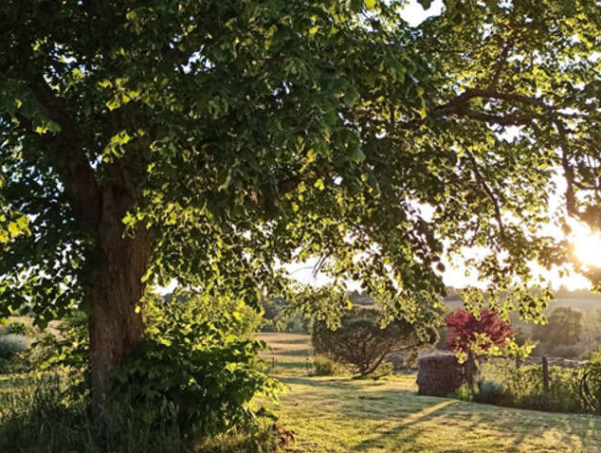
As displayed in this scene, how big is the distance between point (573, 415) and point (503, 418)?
1.88 metres

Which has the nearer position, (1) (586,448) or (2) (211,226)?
(2) (211,226)

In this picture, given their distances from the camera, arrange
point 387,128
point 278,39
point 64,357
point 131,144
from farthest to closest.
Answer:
point 64,357 > point 387,128 > point 131,144 > point 278,39

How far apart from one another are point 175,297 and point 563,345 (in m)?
32.3

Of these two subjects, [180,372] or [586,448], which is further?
[586,448]

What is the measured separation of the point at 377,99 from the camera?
6674 millimetres

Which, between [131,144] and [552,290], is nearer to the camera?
[131,144]

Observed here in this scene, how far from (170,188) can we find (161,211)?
2.50 feet

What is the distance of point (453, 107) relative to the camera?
7.94 m

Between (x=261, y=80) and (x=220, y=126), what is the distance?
2.02 feet

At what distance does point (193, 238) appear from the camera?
24.3ft

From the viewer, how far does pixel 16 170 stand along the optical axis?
8.02 m

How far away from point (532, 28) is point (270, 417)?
6157 mm

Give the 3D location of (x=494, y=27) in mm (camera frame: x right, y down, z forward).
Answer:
(2395, -2462, 8041)

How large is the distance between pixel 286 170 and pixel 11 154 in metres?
3.66

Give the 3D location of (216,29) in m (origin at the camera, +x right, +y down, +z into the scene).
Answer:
(-0.65, -1.53, 5.08)

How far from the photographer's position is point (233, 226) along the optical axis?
7868mm

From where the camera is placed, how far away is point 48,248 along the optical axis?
717cm

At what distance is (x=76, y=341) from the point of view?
9.38m

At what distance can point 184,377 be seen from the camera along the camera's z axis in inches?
317

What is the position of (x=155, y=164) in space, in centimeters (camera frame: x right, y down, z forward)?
(-124, -53, 559)

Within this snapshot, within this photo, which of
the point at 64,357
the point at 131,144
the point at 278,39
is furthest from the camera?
the point at 64,357

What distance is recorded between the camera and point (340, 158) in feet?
18.0
